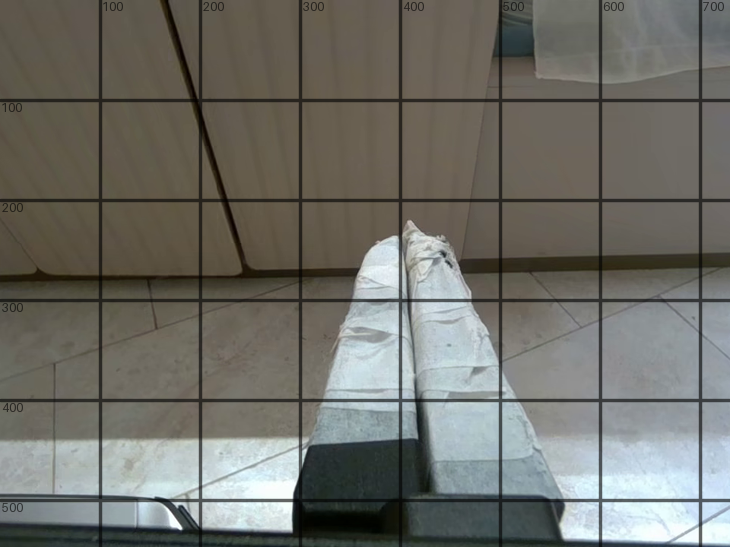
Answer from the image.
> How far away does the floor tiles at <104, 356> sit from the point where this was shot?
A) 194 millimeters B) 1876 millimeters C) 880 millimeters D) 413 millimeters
C) 880 millimeters
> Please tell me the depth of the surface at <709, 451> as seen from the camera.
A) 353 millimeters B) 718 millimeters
B) 718 millimeters
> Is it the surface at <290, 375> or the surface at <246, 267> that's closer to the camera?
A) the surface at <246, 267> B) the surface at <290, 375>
B) the surface at <290, 375>
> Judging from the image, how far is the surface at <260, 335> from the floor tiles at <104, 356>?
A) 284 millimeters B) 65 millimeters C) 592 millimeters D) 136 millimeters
A) 284 millimeters
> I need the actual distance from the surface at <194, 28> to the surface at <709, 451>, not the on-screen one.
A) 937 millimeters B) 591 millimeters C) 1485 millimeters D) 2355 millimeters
A) 937 millimeters
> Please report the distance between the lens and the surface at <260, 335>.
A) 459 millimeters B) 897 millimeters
B) 897 millimeters
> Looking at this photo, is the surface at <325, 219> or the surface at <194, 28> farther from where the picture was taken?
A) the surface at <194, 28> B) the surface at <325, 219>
B) the surface at <325, 219>
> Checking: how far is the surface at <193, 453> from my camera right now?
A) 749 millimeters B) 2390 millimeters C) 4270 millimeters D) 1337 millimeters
A) 749 millimeters
